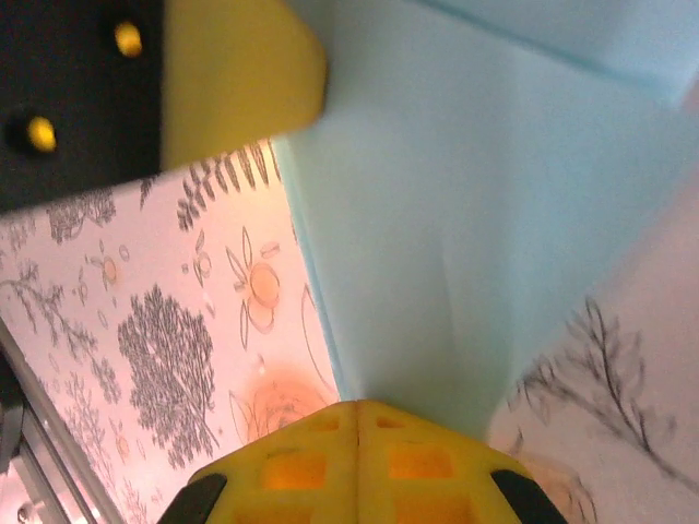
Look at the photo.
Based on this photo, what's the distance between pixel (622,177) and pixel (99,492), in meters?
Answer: Roughly 0.231 meters.
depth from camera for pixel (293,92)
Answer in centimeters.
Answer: Roughly 7.8 centimeters.
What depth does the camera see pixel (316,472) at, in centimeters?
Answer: Roughly 6.9 centimeters.
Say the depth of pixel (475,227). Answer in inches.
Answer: Roughly 2.9 inches.
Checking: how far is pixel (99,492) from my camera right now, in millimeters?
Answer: Roughly 190 millimeters.
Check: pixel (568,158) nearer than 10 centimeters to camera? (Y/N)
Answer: Y.
